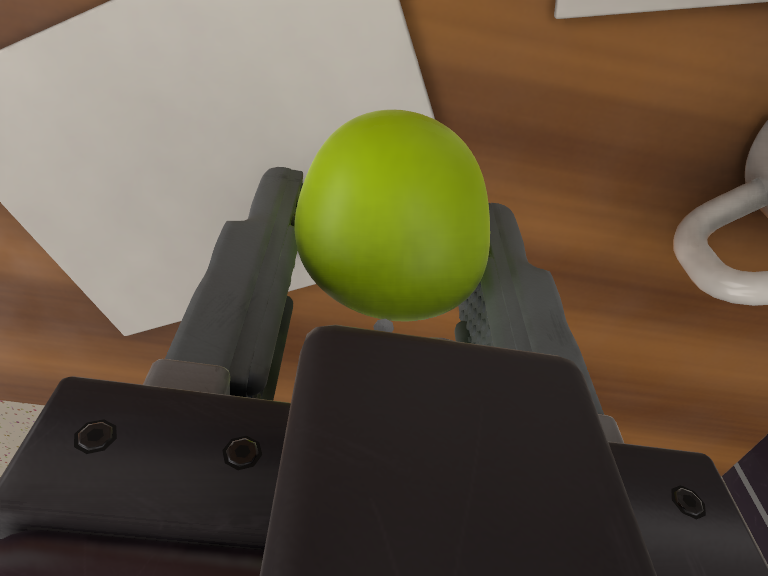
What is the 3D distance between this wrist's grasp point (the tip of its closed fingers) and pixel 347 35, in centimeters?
7.0

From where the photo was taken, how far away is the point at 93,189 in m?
0.215

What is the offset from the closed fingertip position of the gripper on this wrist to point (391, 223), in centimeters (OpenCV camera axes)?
(0.2, 0.5, -4.9)

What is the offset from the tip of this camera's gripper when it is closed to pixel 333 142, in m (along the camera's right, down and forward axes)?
(-0.011, -0.013, -0.042)

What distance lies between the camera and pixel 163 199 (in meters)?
0.218

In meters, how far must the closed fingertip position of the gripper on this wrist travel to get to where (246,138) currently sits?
0.078

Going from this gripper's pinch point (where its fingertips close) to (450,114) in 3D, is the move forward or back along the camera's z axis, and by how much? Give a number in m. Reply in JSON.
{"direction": "forward", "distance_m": 0.040}

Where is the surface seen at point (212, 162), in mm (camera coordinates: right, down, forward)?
(-67, -49, 207)

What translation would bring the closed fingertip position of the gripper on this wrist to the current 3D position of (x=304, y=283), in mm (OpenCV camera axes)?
(-37, 16, 88)

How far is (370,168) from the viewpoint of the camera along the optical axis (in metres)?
0.109

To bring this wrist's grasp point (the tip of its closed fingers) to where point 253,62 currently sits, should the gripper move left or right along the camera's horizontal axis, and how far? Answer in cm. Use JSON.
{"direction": "left", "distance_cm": 4.5}

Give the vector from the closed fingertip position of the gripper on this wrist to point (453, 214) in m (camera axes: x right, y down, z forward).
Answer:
(0.015, 0.003, -0.045)

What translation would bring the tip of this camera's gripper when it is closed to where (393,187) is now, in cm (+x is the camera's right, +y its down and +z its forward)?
(0.2, -0.2, -4.9)

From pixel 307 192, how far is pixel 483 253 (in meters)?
0.042

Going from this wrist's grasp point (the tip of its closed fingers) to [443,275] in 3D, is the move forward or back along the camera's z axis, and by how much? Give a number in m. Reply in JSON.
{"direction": "back", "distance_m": 0.044}

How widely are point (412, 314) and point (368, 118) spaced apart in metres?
0.044

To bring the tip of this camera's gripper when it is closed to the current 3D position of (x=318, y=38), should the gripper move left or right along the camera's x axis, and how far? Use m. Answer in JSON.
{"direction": "left", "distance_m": 0.022}

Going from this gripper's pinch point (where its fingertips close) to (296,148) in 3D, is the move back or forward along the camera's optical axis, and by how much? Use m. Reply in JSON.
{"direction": "forward", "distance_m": 0.046}

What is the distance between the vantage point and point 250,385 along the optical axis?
0.090 m

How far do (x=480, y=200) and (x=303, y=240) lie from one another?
4.0cm
